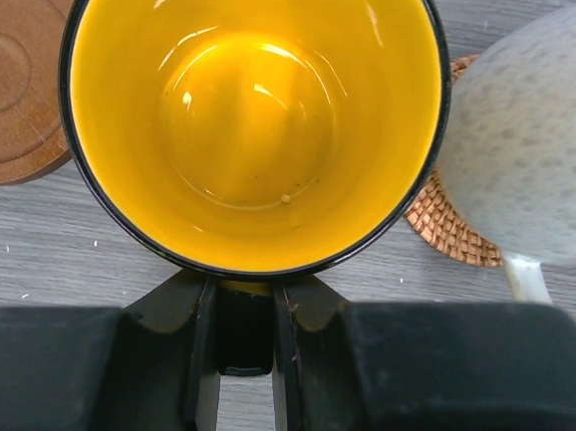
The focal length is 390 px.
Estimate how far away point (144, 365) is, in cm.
4.4
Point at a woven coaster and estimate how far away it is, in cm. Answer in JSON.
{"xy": [432, 217], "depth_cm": 19.0}
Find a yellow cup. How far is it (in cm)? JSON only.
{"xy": [253, 100], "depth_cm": 13.2}
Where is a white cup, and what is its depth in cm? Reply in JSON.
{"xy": [506, 166], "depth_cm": 12.7}
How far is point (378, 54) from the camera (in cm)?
10.4
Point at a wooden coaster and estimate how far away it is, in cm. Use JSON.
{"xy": [3, 8], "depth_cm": 18.3}
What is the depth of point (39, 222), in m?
0.191
